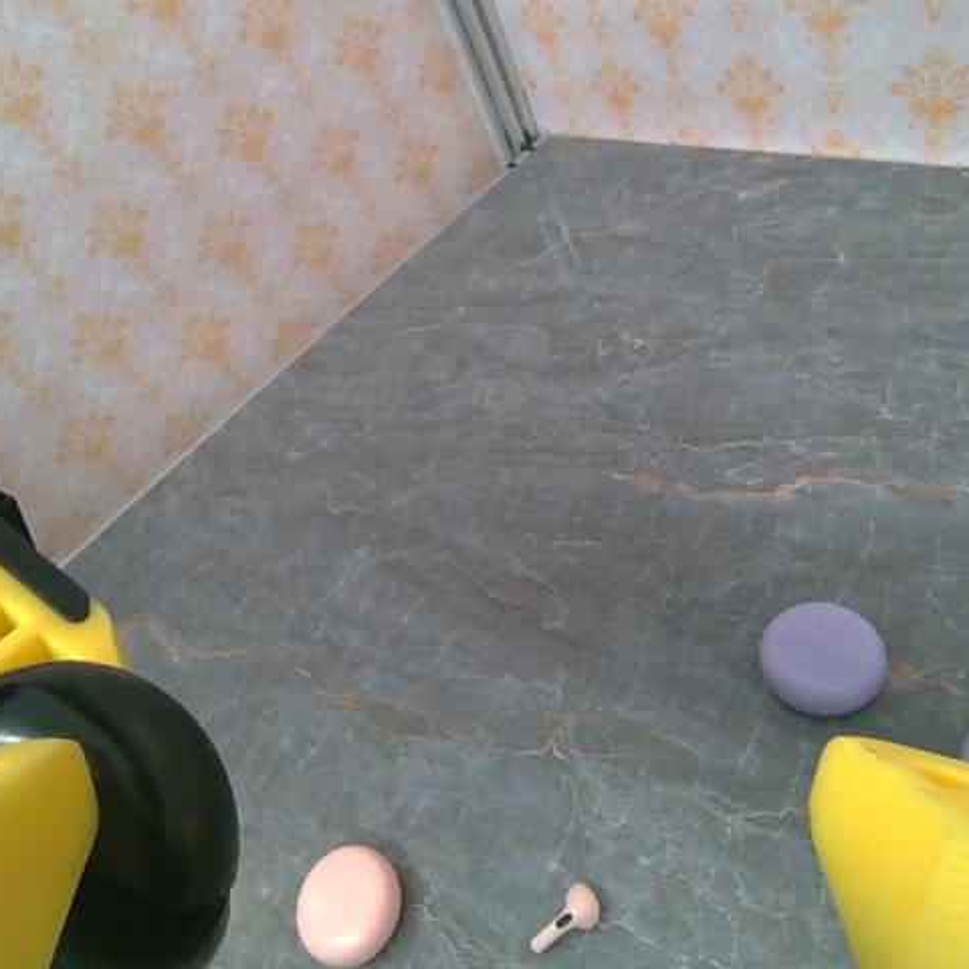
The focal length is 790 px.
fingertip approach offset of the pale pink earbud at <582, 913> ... 13.5 centimetres.
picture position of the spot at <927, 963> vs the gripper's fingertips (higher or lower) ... Lower.
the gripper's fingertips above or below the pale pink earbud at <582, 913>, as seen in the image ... Above.
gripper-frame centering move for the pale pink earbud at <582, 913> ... Right: 5.3 centimetres, down: 21.9 centimetres.
